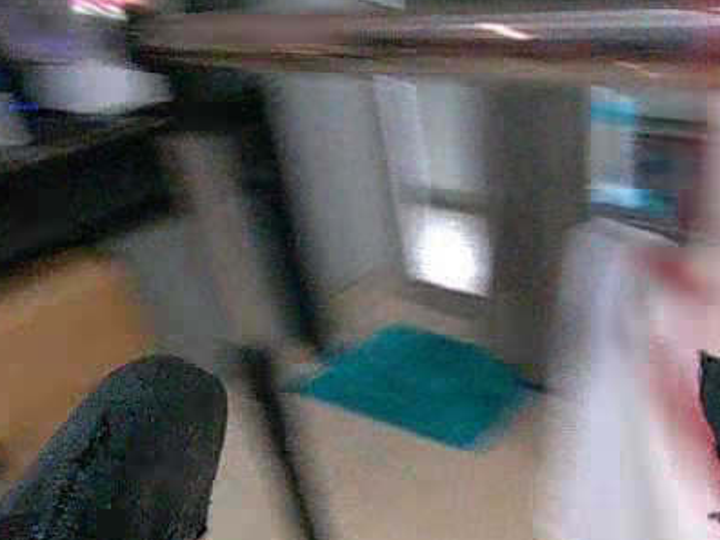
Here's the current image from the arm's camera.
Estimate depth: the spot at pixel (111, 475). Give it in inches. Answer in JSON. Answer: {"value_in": 2.8}
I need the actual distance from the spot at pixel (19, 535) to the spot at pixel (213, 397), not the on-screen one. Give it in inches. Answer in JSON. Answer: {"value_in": 1.4}
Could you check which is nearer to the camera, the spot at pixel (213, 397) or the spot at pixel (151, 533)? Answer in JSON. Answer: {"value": "spot at pixel (151, 533)"}
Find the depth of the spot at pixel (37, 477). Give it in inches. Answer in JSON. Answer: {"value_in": 2.8}
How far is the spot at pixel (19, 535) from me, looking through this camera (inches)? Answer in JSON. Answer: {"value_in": 2.5}
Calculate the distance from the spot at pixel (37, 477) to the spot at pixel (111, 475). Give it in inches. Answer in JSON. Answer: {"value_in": 0.3}
